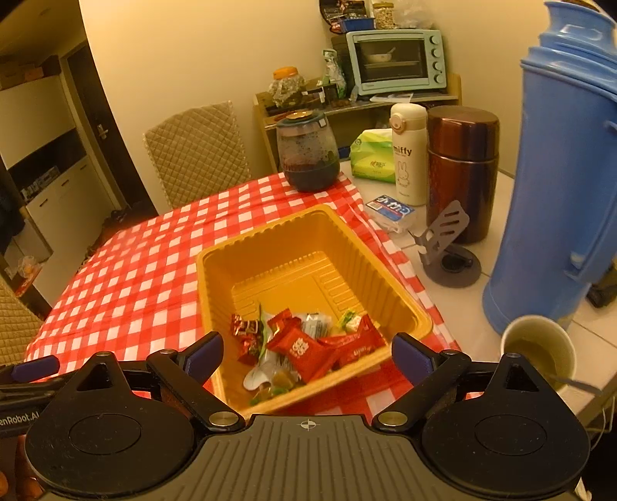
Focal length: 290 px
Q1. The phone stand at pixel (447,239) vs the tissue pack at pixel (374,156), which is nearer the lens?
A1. The phone stand.

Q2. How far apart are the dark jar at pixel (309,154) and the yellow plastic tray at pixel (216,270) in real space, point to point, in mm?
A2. 300 mm.

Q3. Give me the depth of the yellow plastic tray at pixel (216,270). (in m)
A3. 0.415 m.

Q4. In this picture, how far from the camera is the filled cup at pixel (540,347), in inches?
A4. 8.5 in.

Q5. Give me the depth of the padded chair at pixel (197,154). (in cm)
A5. 115.0 cm.

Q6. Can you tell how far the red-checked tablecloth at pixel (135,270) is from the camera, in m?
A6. 0.546 m.

